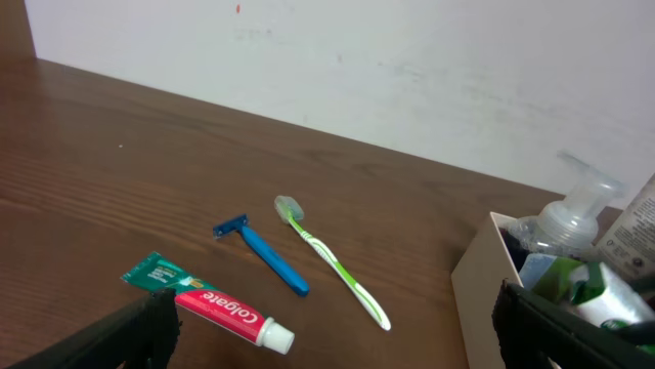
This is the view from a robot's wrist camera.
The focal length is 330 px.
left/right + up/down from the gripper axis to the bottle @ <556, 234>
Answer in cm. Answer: To line the gripper up with the bottle @ <556, 234> in its own frame, it should move 18.8 cm right and 8.5 cm down.
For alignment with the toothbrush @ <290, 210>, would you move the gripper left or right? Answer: The toothbrush @ <290, 210> is positioned to the gripper's left.
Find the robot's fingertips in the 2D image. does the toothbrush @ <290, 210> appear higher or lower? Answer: The toothbrush @ <290, 210> is higher in the 2D image.
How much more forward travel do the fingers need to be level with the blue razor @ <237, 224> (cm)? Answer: The remaining forward travel before the fingers are even with the blue razor @ <237, 224> is 22.0 cm.
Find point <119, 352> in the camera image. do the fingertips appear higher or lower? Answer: In the camera image, the fingertips appear higher than point <119, 352>.
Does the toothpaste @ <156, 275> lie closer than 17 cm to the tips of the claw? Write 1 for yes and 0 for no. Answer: 0
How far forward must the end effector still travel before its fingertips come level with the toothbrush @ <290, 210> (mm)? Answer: The axial distance from the jaws to the toothbrush @ <290, 210> is 256 mm.
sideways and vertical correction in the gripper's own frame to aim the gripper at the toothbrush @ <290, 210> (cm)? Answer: To line the gripper up with the toothbrush @ <290, 210> in its own frame, it should move 4.5 cm left and 12.0 cm down.
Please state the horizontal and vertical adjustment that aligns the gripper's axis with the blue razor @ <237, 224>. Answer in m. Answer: The sideways and vertical offset from the gripper's axis to the blue razor @ <237, 224> is 0.095 m left and 0.116 m down.
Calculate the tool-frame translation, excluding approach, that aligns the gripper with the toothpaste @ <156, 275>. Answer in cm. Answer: The in-plane displacement from the gripper axis to the toothpaste @ <156, 275> amounts to 14.2 cm left and 11.2 cm down.
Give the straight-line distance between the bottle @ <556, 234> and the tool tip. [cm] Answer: The bottle @ <556, 234> is located 26.0 cm from the end effector's fingertips.
